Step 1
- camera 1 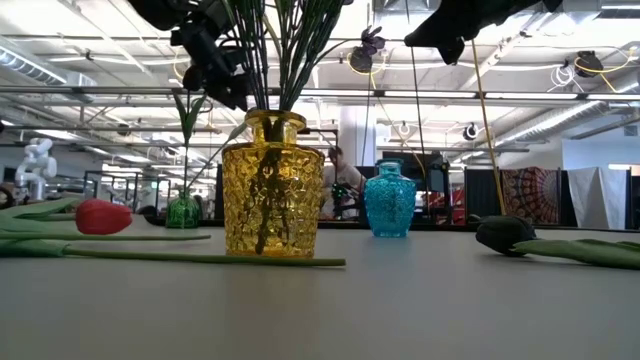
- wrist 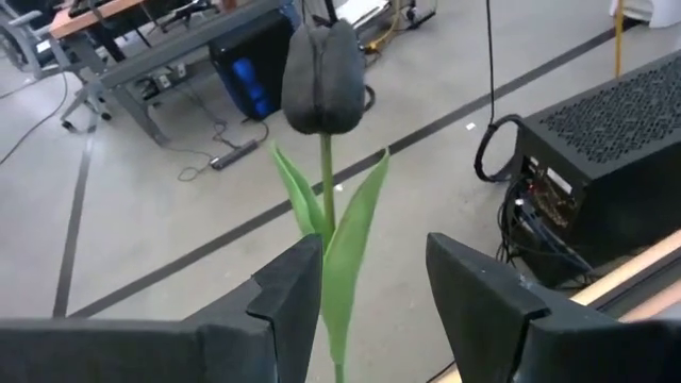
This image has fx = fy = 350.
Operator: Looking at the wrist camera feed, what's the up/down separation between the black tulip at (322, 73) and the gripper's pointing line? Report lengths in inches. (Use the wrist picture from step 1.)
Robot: A correction of 2 inches up.
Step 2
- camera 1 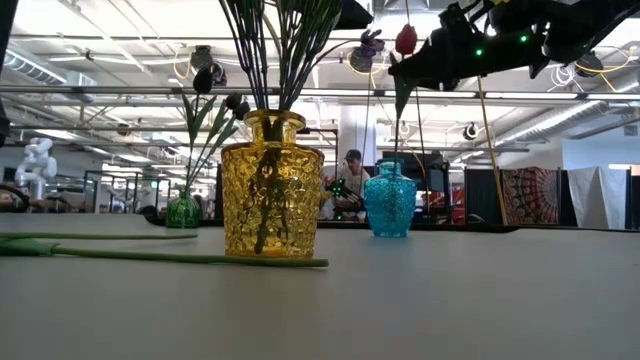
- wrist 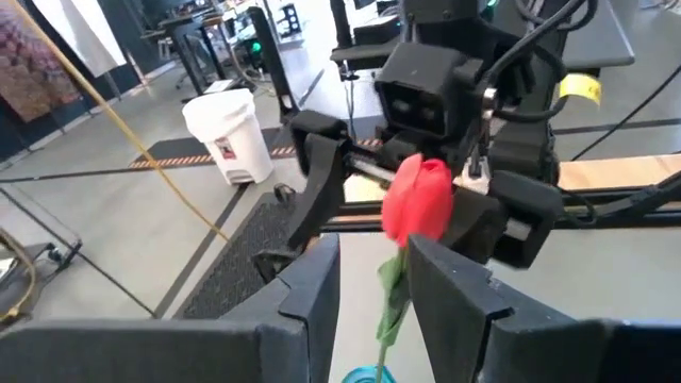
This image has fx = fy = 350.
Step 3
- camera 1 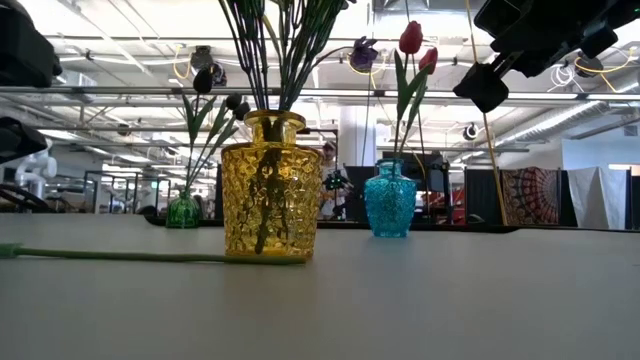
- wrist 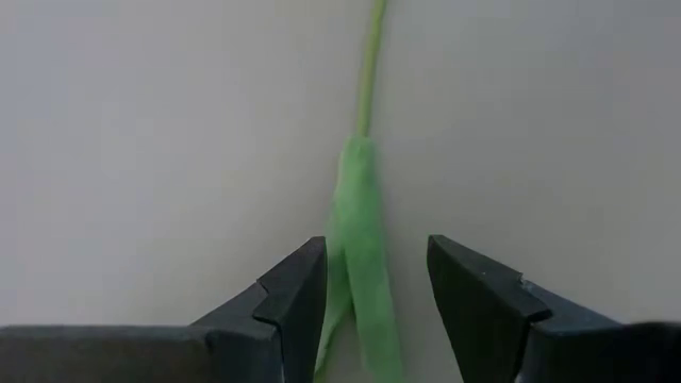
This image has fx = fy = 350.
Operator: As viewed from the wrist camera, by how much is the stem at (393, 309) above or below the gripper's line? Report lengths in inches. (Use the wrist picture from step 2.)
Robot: You need 2 inches down.
